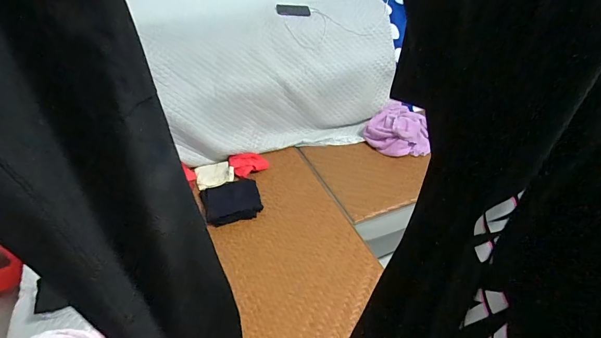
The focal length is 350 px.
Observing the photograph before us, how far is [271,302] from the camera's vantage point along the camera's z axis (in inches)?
40.90

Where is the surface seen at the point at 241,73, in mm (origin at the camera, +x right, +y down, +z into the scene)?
(-255, -412, 1493)

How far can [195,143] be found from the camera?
4.985 feet

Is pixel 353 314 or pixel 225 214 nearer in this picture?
pixel 353 314

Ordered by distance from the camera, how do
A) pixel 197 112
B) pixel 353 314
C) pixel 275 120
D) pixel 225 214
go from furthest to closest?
pixel 275 120 → pixel 197 112 → pixel 225 214 → pixel 353 314

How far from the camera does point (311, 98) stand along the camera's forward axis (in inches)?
65.65

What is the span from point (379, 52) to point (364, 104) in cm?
27.7

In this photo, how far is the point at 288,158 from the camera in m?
1.619

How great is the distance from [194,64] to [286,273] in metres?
0.891

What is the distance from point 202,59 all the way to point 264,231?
731 mm

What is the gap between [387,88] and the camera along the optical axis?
1793 millimetres

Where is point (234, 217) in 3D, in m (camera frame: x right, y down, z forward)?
(-0.252, 0.187, 1.326)

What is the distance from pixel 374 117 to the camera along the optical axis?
1810 mm

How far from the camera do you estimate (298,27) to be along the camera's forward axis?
157.4 centimetres

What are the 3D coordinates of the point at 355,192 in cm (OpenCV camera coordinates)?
(22.9, 9.9, 144.2)

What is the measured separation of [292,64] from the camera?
5.191 feet

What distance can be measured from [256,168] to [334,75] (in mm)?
597

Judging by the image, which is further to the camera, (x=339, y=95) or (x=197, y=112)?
(x=339, y=95)

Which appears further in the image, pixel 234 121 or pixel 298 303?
pixel 234 121

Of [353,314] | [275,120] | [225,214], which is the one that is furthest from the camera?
[275,120]

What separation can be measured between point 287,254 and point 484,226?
3.335 feet

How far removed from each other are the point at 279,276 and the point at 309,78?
3.069 ft

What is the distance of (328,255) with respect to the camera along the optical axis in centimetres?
118.2
